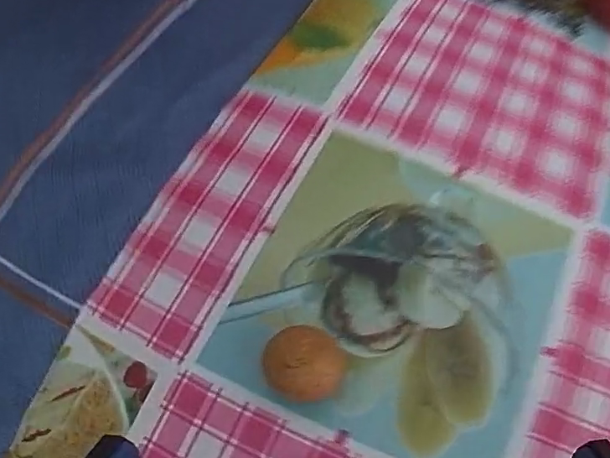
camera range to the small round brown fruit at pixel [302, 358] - 15.6 centimetres
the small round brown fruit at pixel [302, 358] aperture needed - 2.7 centimetres
